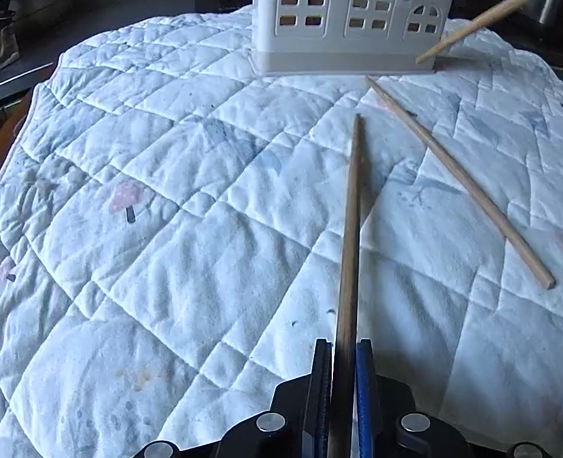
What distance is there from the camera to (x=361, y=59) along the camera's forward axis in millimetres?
315

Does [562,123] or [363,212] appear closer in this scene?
[363,212]

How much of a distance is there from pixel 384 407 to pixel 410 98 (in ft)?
0.910

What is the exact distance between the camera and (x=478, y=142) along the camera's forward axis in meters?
0.248

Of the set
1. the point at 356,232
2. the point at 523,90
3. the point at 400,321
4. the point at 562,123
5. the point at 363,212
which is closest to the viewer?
the point at 400,321

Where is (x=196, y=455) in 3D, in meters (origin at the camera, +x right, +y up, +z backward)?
(-0.022, -0.052, -0.073)

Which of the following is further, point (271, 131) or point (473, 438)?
point (271, 131)

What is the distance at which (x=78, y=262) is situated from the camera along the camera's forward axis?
0.561 ft

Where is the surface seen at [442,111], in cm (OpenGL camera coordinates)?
(13.4, 10.4, -28.0)

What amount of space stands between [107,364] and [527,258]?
0.697 ft

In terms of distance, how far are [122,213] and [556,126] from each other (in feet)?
1.314

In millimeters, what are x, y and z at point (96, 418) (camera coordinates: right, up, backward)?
(-77, -71, -117)

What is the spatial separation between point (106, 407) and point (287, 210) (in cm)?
13.0

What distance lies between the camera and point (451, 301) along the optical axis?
15.1cm

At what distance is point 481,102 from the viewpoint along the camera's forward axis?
1.006 ft

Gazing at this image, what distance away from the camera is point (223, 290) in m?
0.158

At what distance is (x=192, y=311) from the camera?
0.497 feet

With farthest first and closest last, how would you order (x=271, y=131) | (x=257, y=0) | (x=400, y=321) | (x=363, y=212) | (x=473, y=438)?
(x=257, y=0)
(x=271, y=131)
(x=363, y=212)
(x=400, y=321)
(x=473, y=438)

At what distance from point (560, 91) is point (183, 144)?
19.12 inches

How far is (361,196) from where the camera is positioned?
200 mm

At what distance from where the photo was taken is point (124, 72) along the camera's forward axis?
0.346 m

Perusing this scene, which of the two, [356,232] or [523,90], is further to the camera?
[523,90]

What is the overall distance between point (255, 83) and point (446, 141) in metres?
0.166
